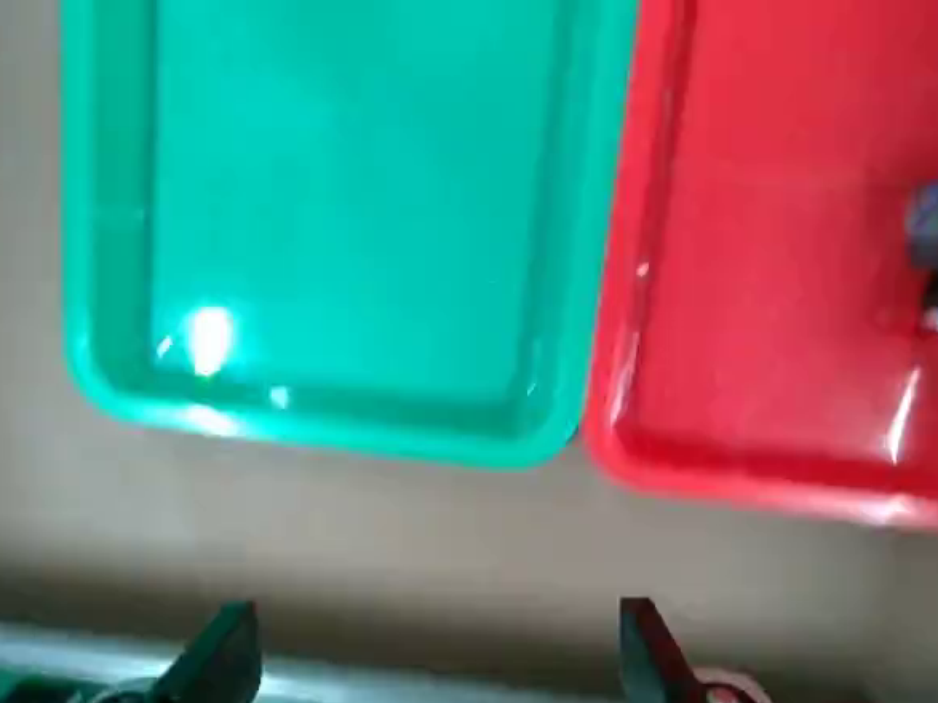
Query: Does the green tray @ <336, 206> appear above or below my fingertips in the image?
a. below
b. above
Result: b.
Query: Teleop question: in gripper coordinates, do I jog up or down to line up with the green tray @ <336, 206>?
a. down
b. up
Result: b.
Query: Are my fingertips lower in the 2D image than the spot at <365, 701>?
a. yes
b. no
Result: b.
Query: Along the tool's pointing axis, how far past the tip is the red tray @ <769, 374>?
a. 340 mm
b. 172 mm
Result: b.
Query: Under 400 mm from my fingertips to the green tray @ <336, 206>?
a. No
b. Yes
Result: b.
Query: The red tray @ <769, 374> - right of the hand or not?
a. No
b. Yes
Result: b.
